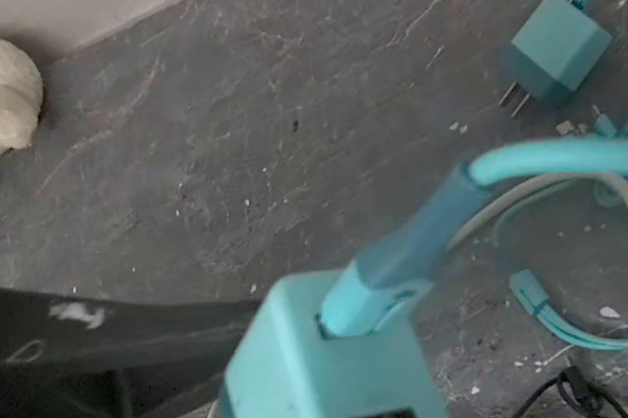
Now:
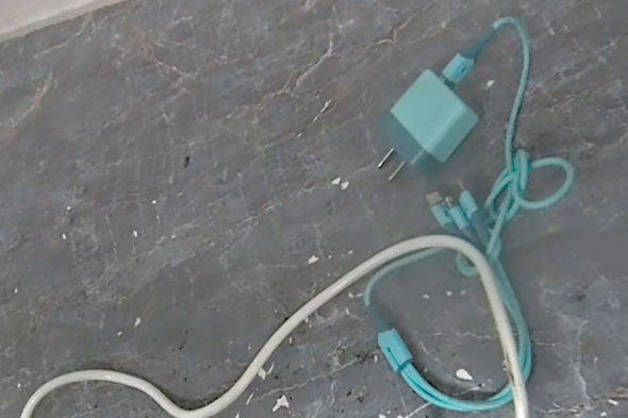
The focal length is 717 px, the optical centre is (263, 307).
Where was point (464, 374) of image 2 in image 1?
[610, 312]
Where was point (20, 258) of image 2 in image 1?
[137, 238]
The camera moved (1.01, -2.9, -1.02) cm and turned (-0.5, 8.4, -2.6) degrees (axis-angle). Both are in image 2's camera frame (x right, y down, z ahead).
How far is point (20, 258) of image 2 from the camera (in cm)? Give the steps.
Same point in image 1: (137, 238)
Lens distortion: small
Corrected for the turn = (137, 238) rotated by (0.5, -8.4, 2.6) degrees = (28, 221)
Shift in y = 221 − 258 = -37 px
Pixels from centre = 221 − 307 = -86 px
Depth = (focal length × move down − pixels from centre × move ahead) / shift = (717 × (-2.9) − (-86) × (-1.02)) / (-37) = (-2079.3 − 87.72) / (-37) = -2167.02 / (-37) = 58.6 cm
